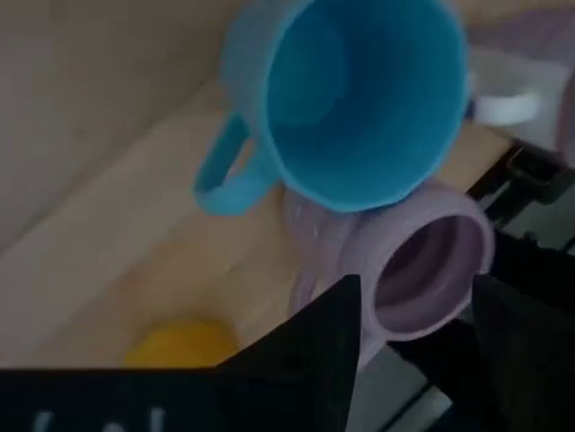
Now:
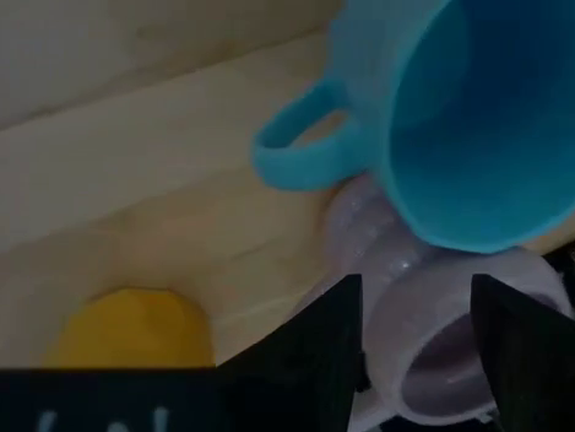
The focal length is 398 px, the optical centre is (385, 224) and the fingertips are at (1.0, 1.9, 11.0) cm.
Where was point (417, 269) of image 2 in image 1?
[354, 231]
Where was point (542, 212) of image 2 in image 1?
[426, 155]
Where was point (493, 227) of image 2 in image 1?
[389, 180]
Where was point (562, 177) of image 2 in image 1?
[427, 127]
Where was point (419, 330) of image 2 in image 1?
[372, 273]
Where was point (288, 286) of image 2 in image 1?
[281, 278]
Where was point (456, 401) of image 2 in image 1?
[432, 314]
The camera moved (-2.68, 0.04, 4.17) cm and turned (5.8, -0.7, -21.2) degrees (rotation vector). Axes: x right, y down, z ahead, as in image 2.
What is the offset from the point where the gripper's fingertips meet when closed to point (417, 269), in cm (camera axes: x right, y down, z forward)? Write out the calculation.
In image 1: (354, 231)
Lens distortion: small
Corrected for the turn = (354, 231) rotated by (-5.8, 0.7, 21.2) degrees = (351, 260)
Parallax in x = 351 − 417 = -66 px
Pixels from centre = 351 − 385 = -34 px
Depth = (focal length × move right − pixels from centre × move ahead) / parallax = (398 × (-2.68) − (-34) × 4.17) / (-66) = (-1066.64 − (-141.78)) / (-66) = -924.86 / (-66) = 14.0 cm
Right of the camera = (x − centre x) × depth / focal length = (417 − 385) × 14.0 / 398 = 1.1 cm
Down from the camera = (y − centre y) × depth / focal length = (269 − 224) × 14.0 / 398 = 1.6 cm
Offset = (right, down, depth) − fingertips = (1.1, 1.6, 14.0) − (1.0, 1.9, 11.0) = (0.1, -0.3, 3.0) cm
Between the fingers? no
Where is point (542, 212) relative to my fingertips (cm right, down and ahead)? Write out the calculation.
In image 1: (426, 155)
Lens distortion: small
Corrected for the turn = (426, 155) rotated by (-5.8, 0.7, 21.2) degrees = (445, 215)
Parallax in x = 445 − 542 = -97 px
Pixels from centre = 445 − 385 = 60 px
Depth = (focal length × move right − pixels from centre × move ahead) / parallax = (398 × (-2.68) − 60 × 4.17) / (-97) = (-1066.64 − 250.2) / (-97) = -1316.84 / (-97) = 13.6 cm
Right of the camera = (x − centre x) × depth / focal length = (542 − 385) × 13.6 / 398 = 5.4 cm
Down from the camera = (y − centre y) × depth / focal length = (212 − 224) × 13.6 / 398 = -0.4 cm
Offset = (right, down, depth) − fingertips = (5.4, -0.4, 13.6) − (1.0, 1.9, 11.0) = (4.4, -2.3, 2.6) cm
Between the fingers? no
